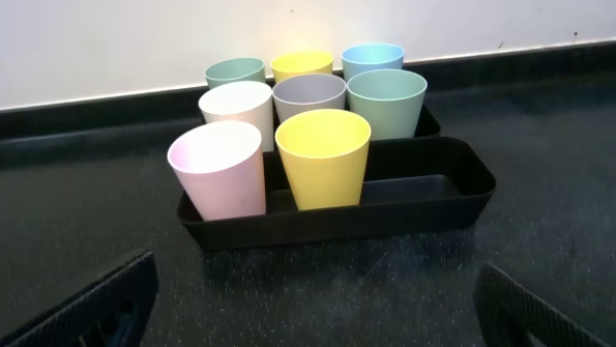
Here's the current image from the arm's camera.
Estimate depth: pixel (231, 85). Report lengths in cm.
37.5 cm.

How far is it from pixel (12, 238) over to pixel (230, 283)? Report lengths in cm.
24.7 cm.

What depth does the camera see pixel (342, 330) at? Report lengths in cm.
22.5 cm.

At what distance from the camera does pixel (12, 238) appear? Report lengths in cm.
32.8 cm.

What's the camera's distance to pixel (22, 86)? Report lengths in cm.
47.8 cm.

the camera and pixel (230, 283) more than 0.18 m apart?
Yes.

